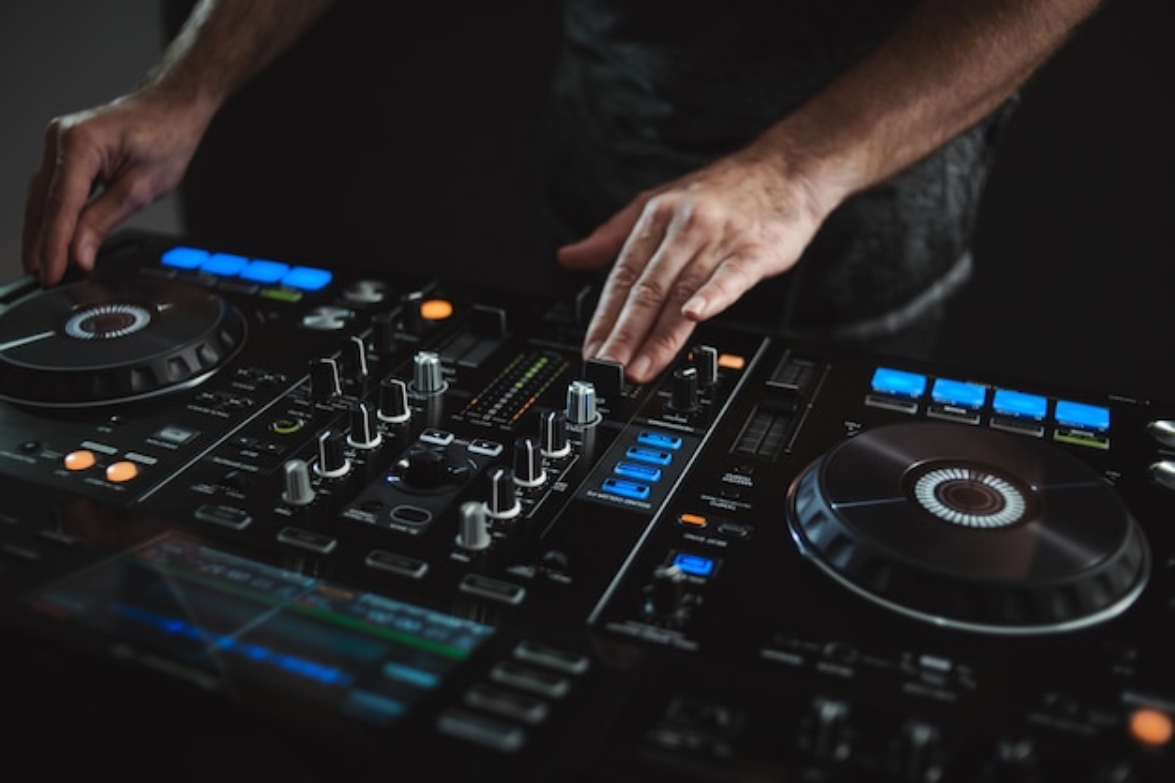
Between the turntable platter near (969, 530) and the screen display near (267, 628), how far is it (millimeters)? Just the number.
275
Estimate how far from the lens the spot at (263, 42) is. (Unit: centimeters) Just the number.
107.3
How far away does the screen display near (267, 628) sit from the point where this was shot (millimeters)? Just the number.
691
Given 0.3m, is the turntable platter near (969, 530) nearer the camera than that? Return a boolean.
False
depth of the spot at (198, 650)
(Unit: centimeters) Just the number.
68.0
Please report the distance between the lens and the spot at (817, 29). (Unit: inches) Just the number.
41.5
